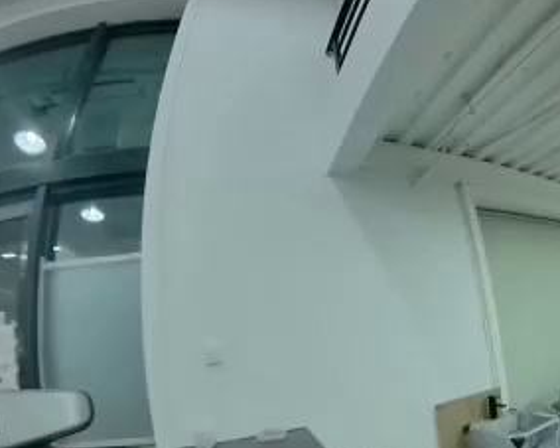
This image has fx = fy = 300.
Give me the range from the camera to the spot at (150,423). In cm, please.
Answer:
From the lens, the spot at (150,423) is about 155.8 cm away.
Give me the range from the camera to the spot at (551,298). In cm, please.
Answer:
From the lens, the spot at (551,298) is about 199.3 cm away.
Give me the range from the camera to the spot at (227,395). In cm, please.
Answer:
From the lens, the spot at (227,395) is about 140.1 cm away.
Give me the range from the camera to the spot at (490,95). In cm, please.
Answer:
From the lens, the spot at (490,95) is about 152.1 cm away.
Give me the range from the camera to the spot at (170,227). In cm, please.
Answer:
From the lens, the spot at (170,227) is about 174.3 cm away.
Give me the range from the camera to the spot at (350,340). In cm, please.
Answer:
From the lens, the spot at (350,340) is about 156.4 cm away.
